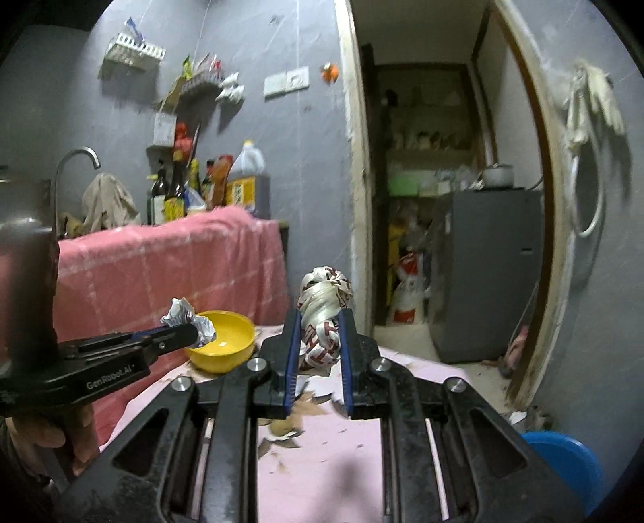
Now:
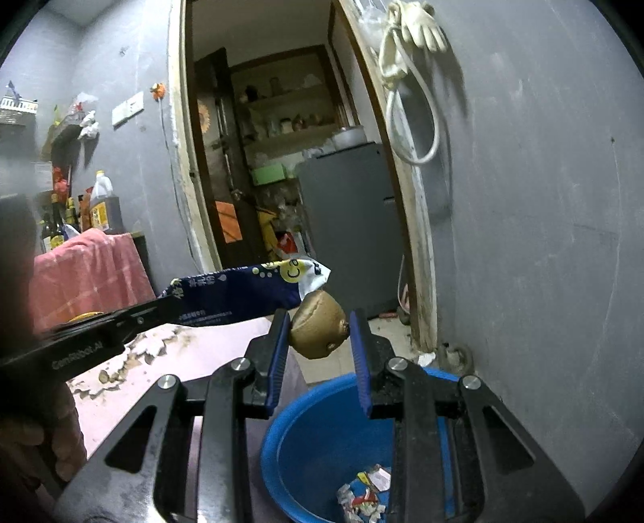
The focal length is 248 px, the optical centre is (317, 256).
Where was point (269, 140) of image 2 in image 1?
[405, 150]
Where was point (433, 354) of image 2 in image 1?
[524, 414]
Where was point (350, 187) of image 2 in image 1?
[498, 229]
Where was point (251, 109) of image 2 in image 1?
[392, 114]
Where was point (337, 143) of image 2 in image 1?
[487, 178]
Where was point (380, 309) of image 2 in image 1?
[484, 355]
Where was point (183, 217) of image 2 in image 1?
[345, 222]
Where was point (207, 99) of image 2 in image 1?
hidden
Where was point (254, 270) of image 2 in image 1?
moved
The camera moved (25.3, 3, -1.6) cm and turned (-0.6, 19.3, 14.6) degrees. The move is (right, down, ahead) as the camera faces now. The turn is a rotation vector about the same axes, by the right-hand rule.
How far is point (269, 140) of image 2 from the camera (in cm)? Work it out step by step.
Same point in image 1: (405, 150)
Lens distortion: too large to triangulate
Depth ≈ 185.1 cm
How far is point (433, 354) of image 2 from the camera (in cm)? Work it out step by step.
Same point in image 1: (524, 414)
Lens distortion: too large to triangulate
Depth ≈ 81.6 cm
